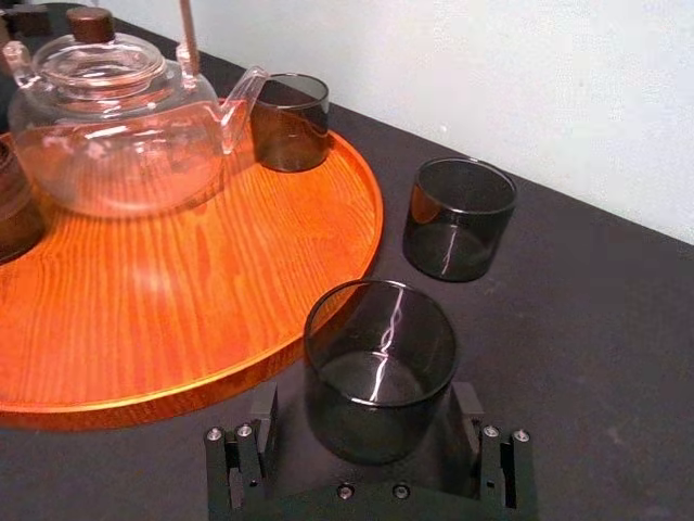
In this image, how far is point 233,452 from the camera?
0.488ft

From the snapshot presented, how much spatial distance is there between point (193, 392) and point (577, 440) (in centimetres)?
18.9

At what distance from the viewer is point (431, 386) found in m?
0.21

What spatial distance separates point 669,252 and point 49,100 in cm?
45.2

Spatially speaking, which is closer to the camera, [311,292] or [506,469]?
[506,469]

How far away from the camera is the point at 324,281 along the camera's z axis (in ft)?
0.91

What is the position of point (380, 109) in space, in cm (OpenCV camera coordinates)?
(3.4, -17.3, 46.7)

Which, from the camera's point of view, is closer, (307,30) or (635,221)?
(635,221)

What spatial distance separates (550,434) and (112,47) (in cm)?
35.0

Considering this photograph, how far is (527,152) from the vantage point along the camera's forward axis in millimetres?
392

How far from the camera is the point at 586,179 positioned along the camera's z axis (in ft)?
1.23

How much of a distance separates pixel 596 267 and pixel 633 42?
16.2 cm

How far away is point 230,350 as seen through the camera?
23.3 cm

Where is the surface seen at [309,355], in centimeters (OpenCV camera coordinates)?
(-1.7, 3.8, 18.3)

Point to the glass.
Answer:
(380, 364)

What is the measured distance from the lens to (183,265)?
0.917ft

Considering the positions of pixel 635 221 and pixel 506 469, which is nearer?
pixel 506 469

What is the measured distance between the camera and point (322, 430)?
0.633 ft
